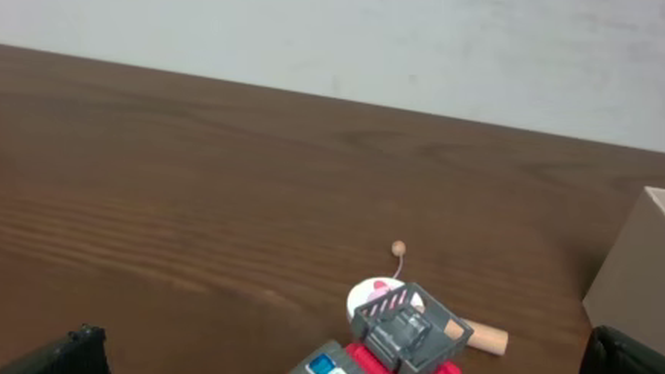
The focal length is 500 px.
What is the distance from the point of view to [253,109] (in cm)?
56.9

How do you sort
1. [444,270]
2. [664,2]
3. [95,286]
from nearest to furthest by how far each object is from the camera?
[95,286] → [444,270] → [664,2]

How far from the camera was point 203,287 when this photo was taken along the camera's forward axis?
1.085 ft

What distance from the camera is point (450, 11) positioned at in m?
0.55

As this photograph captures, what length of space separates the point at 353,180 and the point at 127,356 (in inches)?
9.86

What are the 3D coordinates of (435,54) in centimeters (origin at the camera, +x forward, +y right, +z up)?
(57.5, 12.0, 15.5)

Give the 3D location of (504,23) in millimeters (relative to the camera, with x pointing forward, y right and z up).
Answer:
(546, 191, 182)

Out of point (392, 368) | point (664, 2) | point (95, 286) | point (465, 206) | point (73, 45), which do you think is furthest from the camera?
point (73, 45)

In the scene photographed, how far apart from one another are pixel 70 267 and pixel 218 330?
0.374ft

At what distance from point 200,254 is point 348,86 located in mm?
327

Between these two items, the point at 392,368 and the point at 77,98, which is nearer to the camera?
the point at 392,368

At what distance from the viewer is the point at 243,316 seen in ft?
1.03

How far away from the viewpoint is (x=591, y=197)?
0.49m

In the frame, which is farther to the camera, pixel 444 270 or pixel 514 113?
pixel 514 113

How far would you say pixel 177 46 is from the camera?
613mm

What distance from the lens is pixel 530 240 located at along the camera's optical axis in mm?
419

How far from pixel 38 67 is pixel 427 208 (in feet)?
1.62

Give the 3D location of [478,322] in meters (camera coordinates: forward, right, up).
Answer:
(0.332, 0.098, -0.091)

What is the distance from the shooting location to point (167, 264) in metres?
0.34

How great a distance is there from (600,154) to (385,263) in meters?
0.35

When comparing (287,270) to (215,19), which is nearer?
(287,270)

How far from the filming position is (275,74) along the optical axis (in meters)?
0.61

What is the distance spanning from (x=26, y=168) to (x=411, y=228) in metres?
0.33
